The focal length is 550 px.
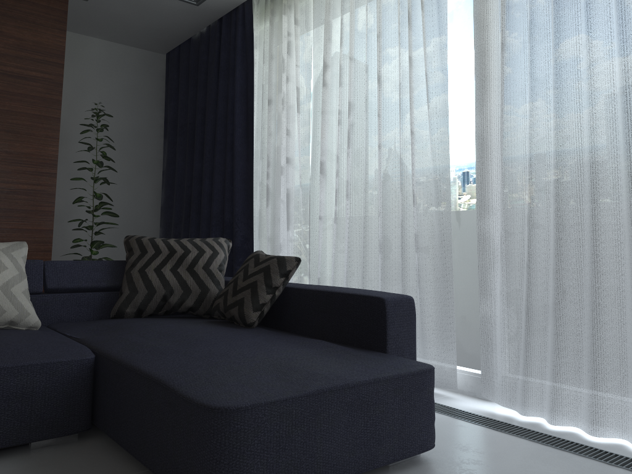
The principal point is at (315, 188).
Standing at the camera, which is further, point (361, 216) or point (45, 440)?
point (361, 216)

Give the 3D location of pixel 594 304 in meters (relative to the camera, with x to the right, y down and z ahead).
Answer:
(1.03, 0.43, 2.01)

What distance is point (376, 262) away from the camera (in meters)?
3.04

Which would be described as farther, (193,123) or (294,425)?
(193,123)

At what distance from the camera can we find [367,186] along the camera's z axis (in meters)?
3.09

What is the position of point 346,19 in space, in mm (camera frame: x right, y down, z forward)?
(190, -1050, 3389)

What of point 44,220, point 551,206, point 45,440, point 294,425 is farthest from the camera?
point 44,220

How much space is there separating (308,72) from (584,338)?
91.1 inches

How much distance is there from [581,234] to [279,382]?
131 centimetres

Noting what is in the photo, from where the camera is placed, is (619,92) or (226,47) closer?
(619,92)

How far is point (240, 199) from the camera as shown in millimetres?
4050

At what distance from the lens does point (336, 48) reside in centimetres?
344

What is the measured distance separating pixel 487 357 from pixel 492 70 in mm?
1272

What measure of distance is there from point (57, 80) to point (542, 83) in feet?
10.1

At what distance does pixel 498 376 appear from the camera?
230 centimetres

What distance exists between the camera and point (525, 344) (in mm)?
2212

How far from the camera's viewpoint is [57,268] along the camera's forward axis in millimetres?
2765

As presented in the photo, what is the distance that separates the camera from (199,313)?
2805 millimetres

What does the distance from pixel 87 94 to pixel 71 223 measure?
116cm

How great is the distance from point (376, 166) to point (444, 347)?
1050 millimetres

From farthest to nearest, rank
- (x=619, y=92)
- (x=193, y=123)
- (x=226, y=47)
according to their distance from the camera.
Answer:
(x=193, y=123) > (x=226, y=47) > (x=619, y=92)

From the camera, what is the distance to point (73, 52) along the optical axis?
4.80m

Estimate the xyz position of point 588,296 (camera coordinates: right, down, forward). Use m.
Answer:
(1.02, 0.41, 2.05)
